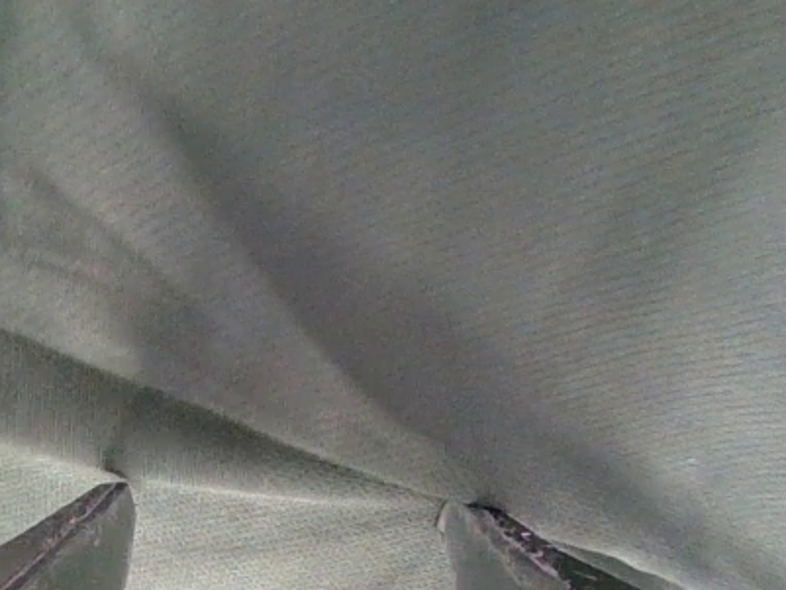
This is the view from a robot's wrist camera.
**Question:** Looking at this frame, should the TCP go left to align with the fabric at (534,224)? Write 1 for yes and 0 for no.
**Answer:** 0

